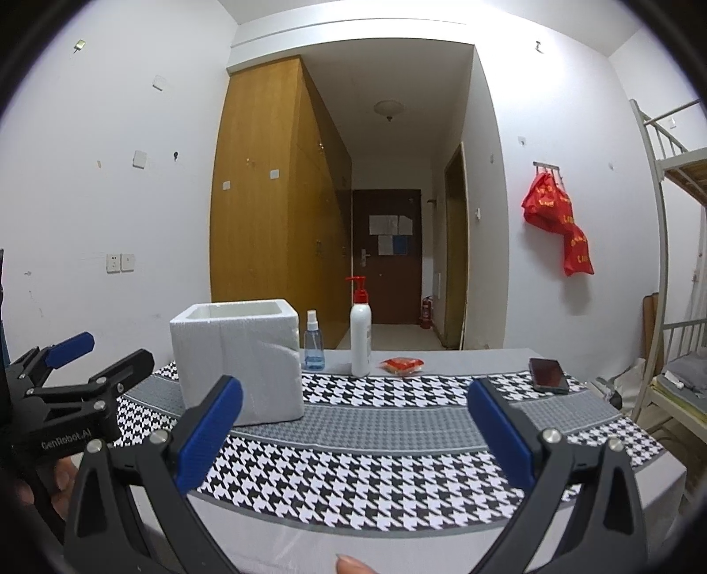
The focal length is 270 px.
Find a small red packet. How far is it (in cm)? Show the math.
Position in the image: (398, 365)
Edges: (380, 366), (422, 366)
Size in pixels = 422 − 380 = 42 px
Real size ≈ 9.1 cm
Distance from the camera = focal length × real size / size in pixels = 270 × 9.1 / 42 = 58.5 cm
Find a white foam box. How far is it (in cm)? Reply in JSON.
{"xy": [248, 341], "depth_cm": 33.4}
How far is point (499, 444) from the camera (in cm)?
7.7
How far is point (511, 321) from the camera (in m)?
1.340
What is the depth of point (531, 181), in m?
1.204
